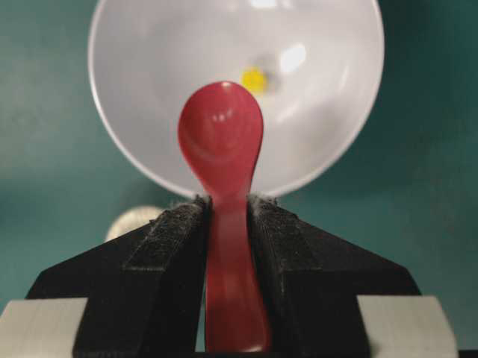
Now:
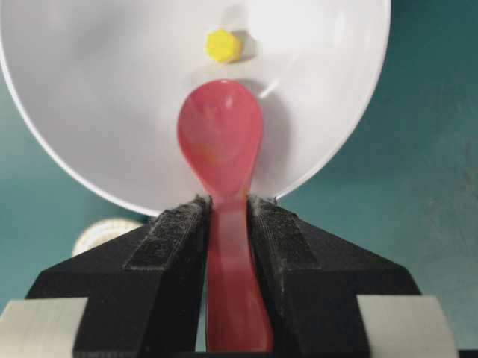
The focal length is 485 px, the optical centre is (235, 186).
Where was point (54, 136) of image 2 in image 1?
[120, 127]
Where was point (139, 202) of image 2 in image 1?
[178, 184]
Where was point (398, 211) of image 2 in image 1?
[377, 226]
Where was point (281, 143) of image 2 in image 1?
[291, 154]
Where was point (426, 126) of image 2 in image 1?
[403, 159]
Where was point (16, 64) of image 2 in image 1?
[101, 70]
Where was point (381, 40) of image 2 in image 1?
[372, 81]
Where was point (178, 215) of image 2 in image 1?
on the gripper
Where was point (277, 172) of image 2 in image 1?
[287, 173]
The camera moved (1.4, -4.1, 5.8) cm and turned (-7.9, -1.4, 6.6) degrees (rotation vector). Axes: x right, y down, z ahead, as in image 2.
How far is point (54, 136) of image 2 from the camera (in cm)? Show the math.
In image 1: (120, 127)
Lens distortion: small
With the camera's turn undone = (120, 127) rotated by (7.9, 1.4, -6.6) degrees = (120, 72)
Disparity in x = 120 − 54 = 66 px
Pixels from centre = 120 − 235 = -115 px
Depth = (focal length × move right − pixels from centre × move ahead) / disparity = (485 × 1.4 − (-115) × 5.8) / 66 = (679 − (-667)) / 66 = 1346 / 66 = 20.4 cm
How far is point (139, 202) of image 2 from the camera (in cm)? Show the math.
In image 1: (178, 184)
Lens distortion: small
With the camera's turn undone = (178, 184) rotated by (7.9, 1.4, -6.6) degrees = (186, 123)
Disparity in y = 123 − 202 = -79 px
Pixels from centre = 123 − 186 = -63 px
Depth = (focal length × move down − pixels from centre × move ahead) / disparity = (485 × (-4.1) − (-63) × 5.8) / (-79) = (-1988.5 − (-365.4)) / (-79) = -1623.1 / (-79) = 20.5 cm
